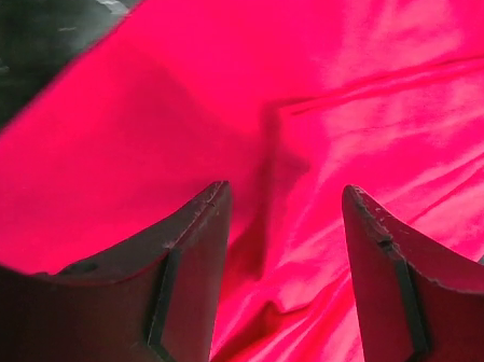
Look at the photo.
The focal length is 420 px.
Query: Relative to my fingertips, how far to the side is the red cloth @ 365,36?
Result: My estimate is 3.2 centimeters right.
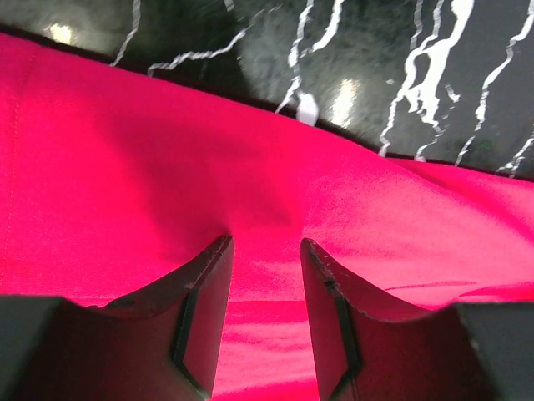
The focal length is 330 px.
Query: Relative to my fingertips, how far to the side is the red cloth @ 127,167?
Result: My estimate is 4.9 centimeters left.
